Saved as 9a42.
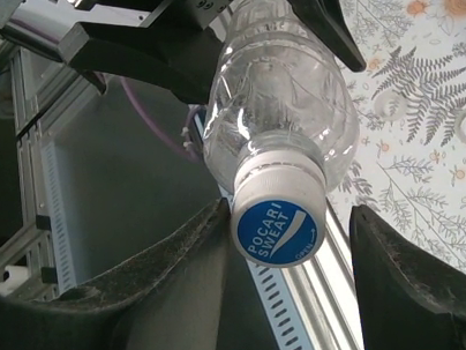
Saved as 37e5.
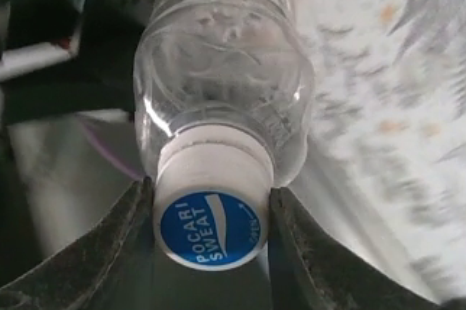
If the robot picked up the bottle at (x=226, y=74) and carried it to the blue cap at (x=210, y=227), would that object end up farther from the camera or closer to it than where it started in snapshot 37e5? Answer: Closer.
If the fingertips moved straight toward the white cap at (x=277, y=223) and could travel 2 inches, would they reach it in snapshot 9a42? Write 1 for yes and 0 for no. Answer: 1
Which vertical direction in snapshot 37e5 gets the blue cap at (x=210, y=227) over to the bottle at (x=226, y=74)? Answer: Up.
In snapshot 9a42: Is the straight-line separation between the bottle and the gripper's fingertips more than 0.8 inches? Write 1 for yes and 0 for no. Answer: 1
